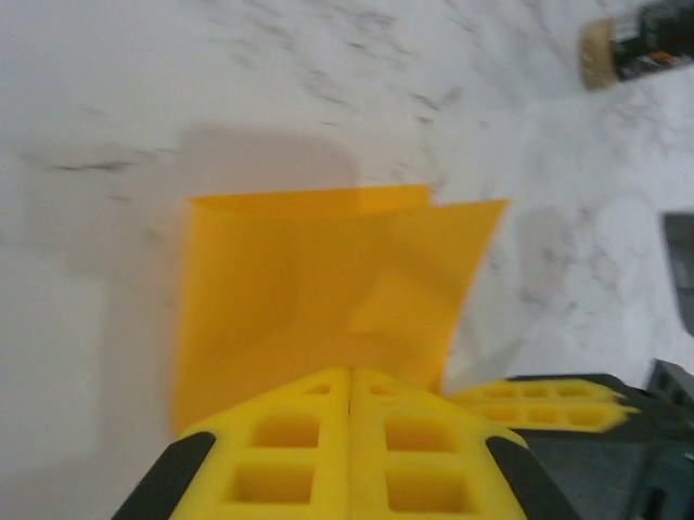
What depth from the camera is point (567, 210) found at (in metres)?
0.23

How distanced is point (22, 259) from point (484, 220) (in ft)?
0.48

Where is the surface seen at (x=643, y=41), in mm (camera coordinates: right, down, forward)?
(151, -109, 212)

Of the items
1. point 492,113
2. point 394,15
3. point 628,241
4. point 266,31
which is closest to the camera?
point 266,31

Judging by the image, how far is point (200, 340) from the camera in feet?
0.33

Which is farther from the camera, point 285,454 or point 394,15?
point 394,15

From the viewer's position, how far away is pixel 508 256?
0.19m

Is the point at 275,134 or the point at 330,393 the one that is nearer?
the point at 330,393

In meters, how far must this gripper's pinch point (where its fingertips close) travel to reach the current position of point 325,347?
0.03

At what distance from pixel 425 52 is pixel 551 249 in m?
0.13

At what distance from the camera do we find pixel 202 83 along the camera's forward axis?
0.318 feet

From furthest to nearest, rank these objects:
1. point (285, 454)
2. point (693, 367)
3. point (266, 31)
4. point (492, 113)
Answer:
point (693, 367)
point (492, 113)
point (266, 31)
point (285, 454)

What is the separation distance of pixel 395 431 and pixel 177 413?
53 mm

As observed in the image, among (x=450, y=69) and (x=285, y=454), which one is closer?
(x=285, y=454)

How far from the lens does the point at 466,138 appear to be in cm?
16.6

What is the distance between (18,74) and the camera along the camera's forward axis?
2.95 inches

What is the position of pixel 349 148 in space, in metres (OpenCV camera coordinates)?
(0.001, -0.033, 0.127)

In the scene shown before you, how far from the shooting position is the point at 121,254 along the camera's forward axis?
87mm

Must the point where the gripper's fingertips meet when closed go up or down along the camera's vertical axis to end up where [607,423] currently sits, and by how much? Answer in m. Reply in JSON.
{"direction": "down", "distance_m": 0.019}

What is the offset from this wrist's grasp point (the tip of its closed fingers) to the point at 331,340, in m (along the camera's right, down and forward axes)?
(-0.005, -0.005, 0.033)

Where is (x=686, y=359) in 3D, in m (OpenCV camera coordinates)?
(0.367, 0.109, 0.452)

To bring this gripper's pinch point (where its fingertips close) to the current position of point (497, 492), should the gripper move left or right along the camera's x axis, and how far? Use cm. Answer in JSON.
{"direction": "right", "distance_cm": 1.7}

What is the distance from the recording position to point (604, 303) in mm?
276

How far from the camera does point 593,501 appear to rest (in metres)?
0.12

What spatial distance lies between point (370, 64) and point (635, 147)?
27.3cm

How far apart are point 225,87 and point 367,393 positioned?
0.251ft

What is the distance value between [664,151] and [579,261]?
0.664 ft
